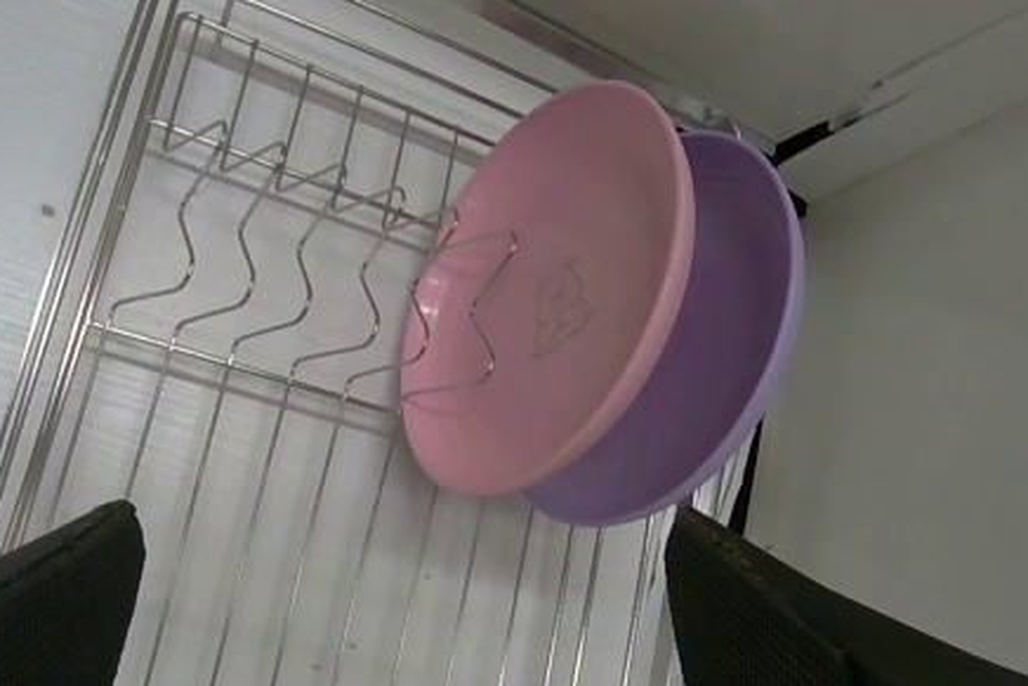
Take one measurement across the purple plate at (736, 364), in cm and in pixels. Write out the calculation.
Real size ≈ 16.8 cm
Opposite edges: (614, 523), (770, 164)
Apparent size = √((770 - 614)² + (523 - 164)²) = 391 px
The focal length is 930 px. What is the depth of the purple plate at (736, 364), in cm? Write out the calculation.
Depth = focal length × real size / apparent size = 930 × 16.8 / 391 = 40.0 cm
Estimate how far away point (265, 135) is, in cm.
50.1
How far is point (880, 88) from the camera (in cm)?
57.6
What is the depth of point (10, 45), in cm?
45.7
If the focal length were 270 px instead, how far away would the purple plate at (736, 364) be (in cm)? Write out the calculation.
Depth = focal length × real size / apparent size = 270 × 16.8 / 391 = 11.6 cm
